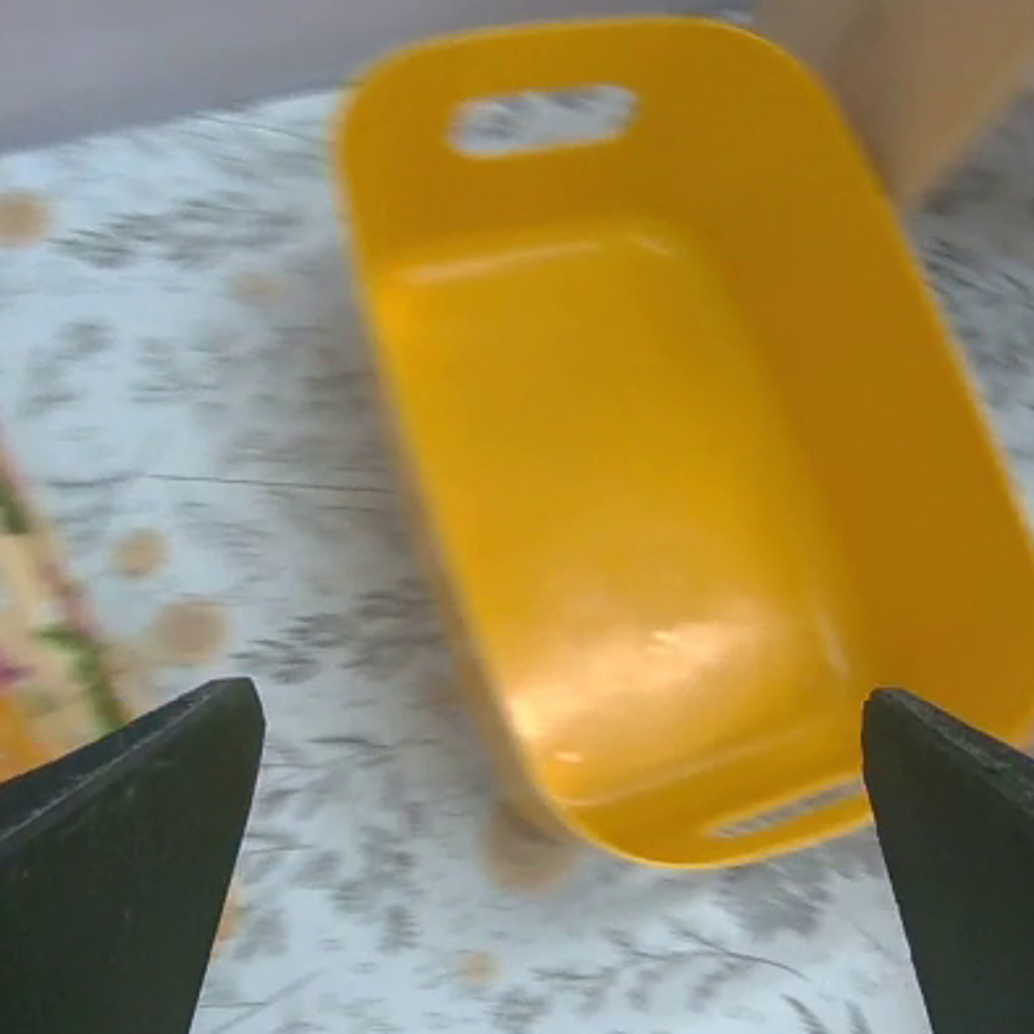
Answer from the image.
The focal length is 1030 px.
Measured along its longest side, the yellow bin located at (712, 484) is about 12.4 in.
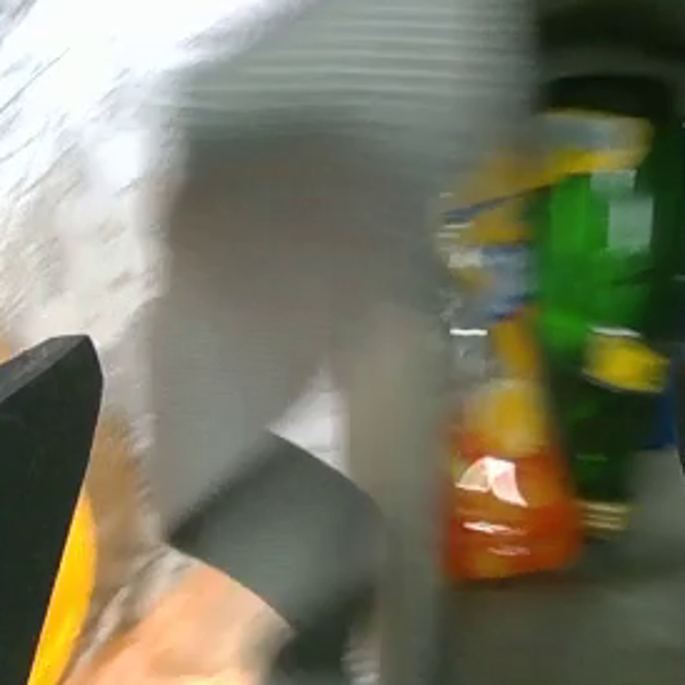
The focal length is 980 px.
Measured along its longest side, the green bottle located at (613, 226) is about 7.3 in.
